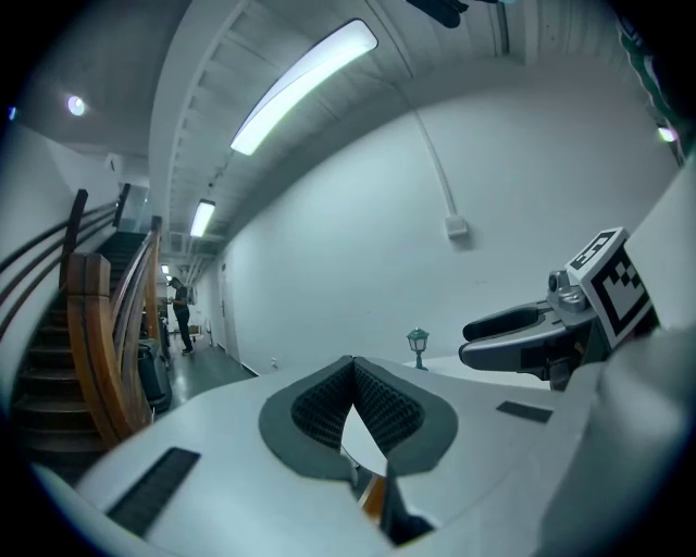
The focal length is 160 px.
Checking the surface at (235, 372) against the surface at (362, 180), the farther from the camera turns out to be the surface at (235, 372).
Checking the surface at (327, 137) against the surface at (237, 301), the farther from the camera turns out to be the surface at (237, 301).
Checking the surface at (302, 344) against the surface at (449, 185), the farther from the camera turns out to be the surface at (302, 344).
